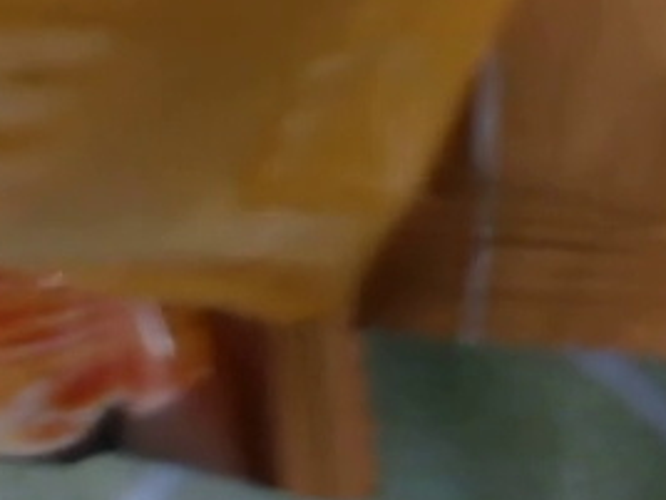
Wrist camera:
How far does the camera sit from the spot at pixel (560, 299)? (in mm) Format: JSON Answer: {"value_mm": 112}
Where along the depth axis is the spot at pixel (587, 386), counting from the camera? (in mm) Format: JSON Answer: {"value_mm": 130}
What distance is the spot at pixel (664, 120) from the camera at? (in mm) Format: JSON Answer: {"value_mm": 106}
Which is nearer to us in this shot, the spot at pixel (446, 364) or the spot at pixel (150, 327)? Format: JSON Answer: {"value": "spot at pixel (150, 327)"}
